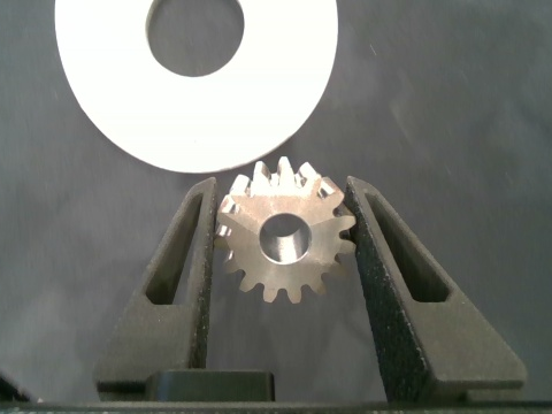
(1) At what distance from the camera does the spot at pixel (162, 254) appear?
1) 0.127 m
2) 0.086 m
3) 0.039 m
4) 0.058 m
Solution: 2
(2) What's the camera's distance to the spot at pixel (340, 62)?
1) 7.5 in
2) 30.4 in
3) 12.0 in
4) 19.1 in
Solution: 1
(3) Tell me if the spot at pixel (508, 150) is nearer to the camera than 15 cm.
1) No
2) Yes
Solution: 1
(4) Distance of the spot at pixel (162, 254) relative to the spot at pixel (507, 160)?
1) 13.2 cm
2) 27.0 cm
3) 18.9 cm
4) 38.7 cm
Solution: 3
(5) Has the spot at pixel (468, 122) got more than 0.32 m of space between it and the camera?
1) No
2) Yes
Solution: 1
